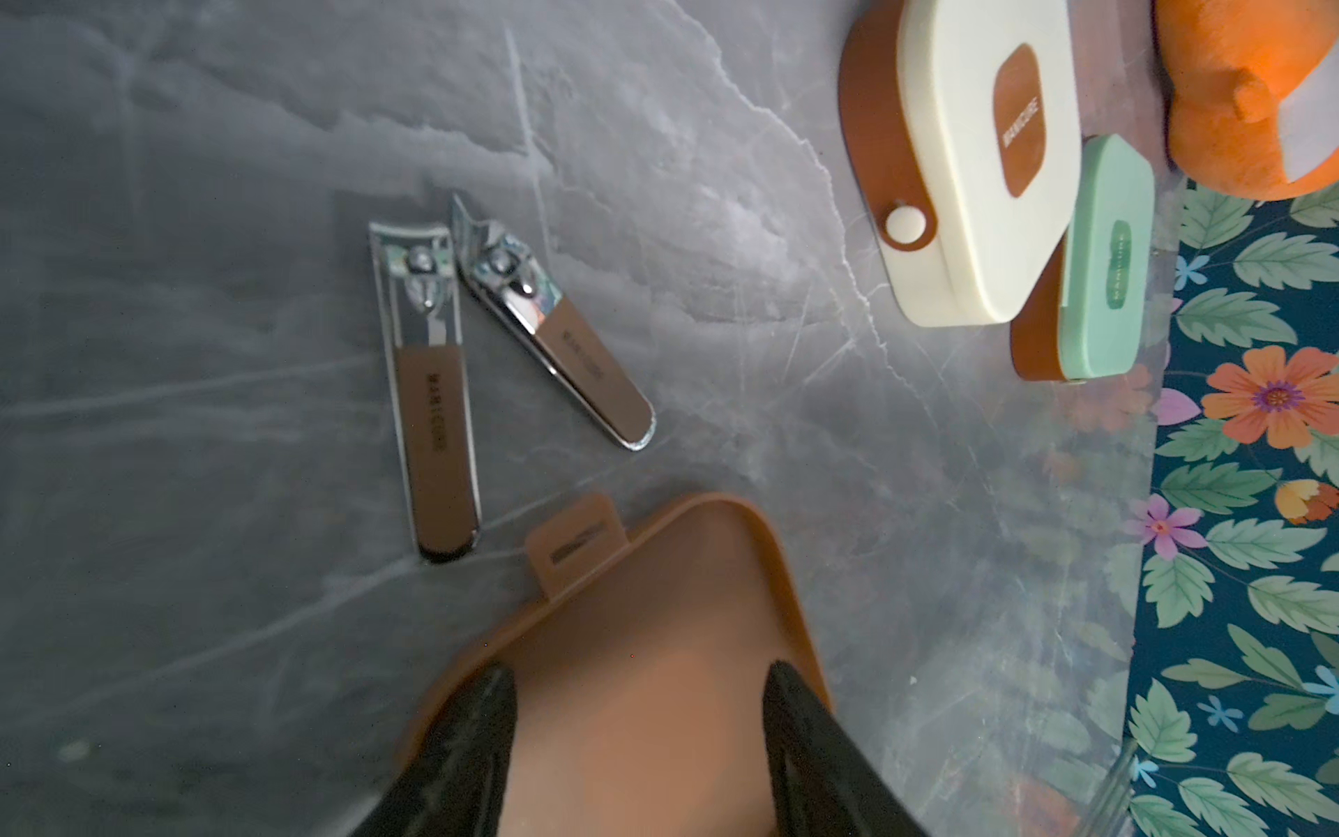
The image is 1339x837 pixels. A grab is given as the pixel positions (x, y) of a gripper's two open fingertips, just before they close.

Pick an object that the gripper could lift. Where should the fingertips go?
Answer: [[210, 407], [575, 345]]

